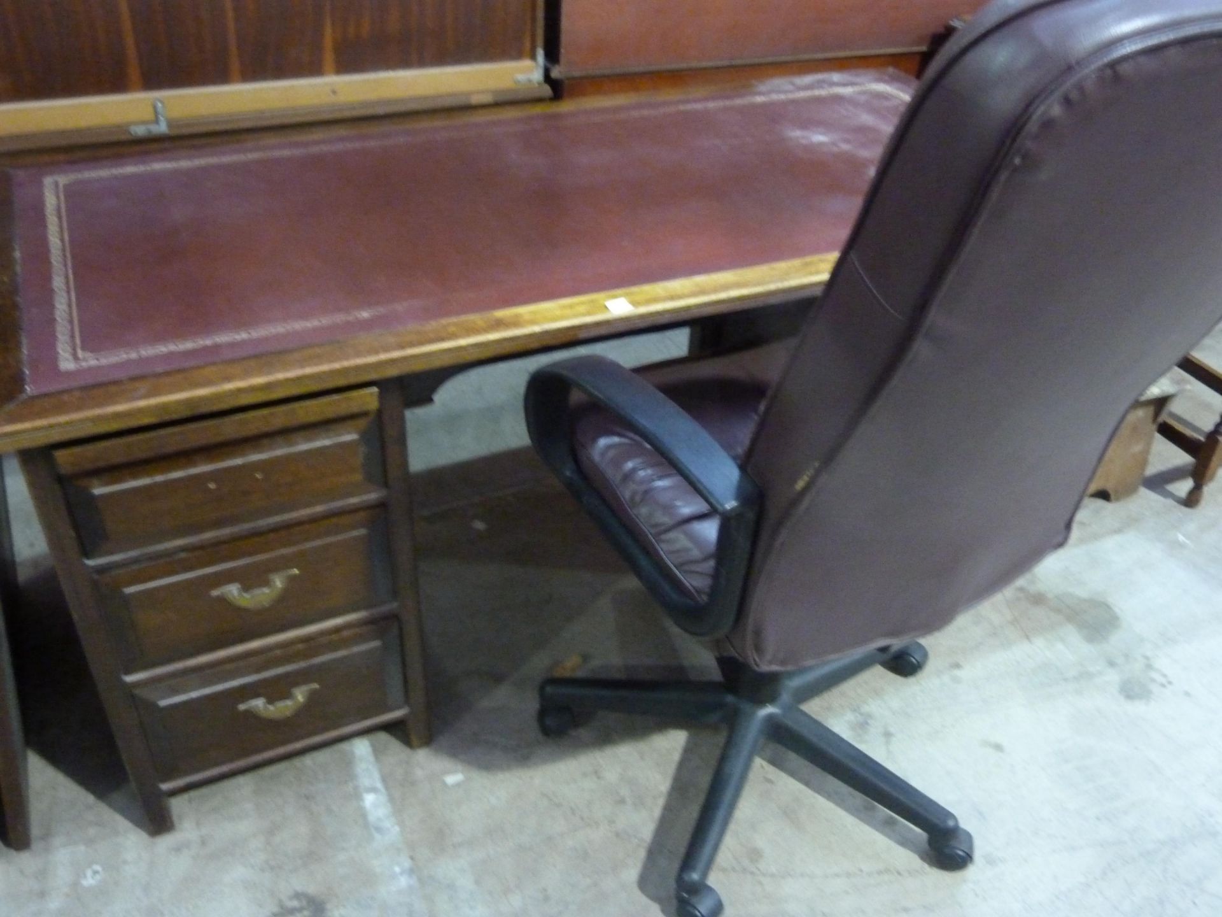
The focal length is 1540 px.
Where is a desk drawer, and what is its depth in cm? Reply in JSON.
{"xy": [223, 472], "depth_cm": 207.3}
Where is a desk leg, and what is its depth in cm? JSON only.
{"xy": [93, 637], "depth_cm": 213.8}
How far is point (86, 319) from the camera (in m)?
2.04
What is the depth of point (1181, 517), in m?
3.23
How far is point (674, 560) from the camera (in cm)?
211.5
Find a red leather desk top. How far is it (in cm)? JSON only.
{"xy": [429, 224], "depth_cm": 229.9}
